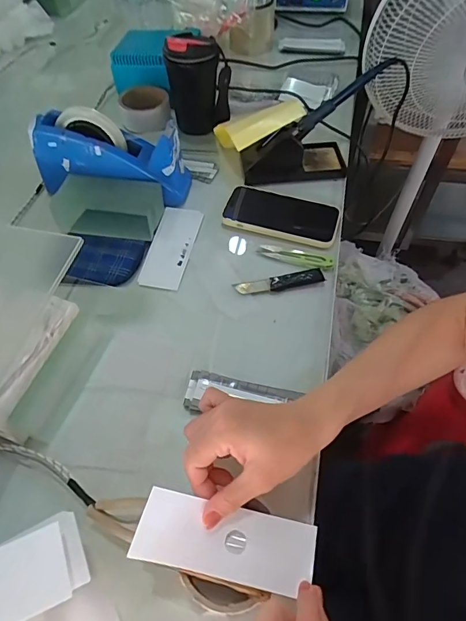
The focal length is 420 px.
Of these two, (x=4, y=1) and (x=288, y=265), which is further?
(x=4, y=1)

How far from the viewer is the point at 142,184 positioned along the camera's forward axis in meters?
0.590

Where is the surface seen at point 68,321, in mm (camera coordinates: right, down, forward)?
(-174, 12, 447)

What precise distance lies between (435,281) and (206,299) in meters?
1.435

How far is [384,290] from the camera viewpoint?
1.063 meters

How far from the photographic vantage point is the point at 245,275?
1.809 ft

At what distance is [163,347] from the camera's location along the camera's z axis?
48.7 cm

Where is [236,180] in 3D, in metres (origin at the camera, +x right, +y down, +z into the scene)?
(0.005, -0.204, 0.663)

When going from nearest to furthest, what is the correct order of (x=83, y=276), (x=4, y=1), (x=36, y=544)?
(x=36, y=544) → (x=83, y=276) → (x=4, y=1)

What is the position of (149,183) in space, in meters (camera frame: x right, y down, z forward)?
(-0.118, -0.179, 0.593)

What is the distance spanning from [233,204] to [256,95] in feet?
0.947

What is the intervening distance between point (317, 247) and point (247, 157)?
7.41 inches

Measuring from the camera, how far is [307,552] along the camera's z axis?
33.5 centimetres

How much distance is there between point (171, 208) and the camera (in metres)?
0.629

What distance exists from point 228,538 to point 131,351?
229 mm

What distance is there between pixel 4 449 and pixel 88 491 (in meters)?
0.099

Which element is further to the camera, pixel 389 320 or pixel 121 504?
pixel 389 320

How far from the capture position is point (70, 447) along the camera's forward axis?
1.384 ft

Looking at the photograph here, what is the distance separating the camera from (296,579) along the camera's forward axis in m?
0.324

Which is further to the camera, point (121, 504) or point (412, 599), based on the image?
point (412, 599)

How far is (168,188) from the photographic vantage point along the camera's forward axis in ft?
2.005

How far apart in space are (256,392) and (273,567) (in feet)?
0.540

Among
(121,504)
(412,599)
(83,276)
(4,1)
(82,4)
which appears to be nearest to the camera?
(121,504)
